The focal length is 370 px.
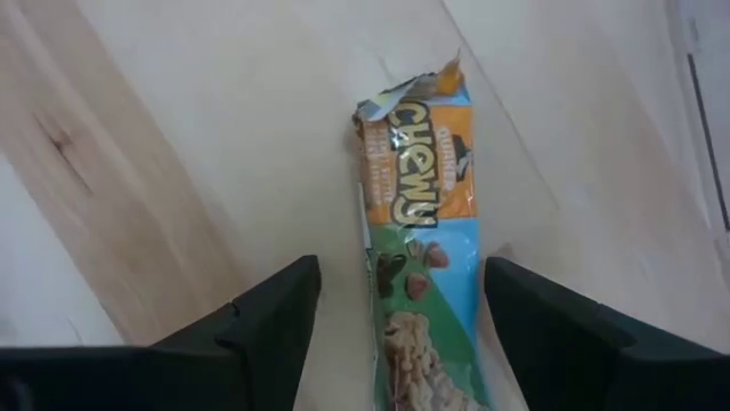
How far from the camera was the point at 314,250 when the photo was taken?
109mm

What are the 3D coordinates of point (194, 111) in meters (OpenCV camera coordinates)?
(-0.049, -0.028, 0.105)

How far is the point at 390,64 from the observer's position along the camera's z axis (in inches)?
4.37

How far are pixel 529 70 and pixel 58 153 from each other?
14.0 cm

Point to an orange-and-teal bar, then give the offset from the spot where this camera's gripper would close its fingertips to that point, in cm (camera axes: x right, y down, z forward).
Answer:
(416, 217), offset (0.3, -1.6, -1.1)

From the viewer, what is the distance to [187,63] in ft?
0.343

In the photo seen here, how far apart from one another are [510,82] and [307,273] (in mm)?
84

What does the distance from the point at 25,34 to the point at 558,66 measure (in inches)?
6.08

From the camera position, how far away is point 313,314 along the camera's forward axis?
0.331ft

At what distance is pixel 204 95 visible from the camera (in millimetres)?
105

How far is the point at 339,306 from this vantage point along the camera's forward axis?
0.358 ft

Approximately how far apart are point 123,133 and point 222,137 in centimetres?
2.7

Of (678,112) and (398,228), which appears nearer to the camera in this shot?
(398,228)

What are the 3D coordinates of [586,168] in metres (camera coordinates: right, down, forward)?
(0.071, -0.013, 0.118)

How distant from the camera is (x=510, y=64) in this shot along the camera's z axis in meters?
0.115

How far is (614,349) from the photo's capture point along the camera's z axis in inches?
2.27
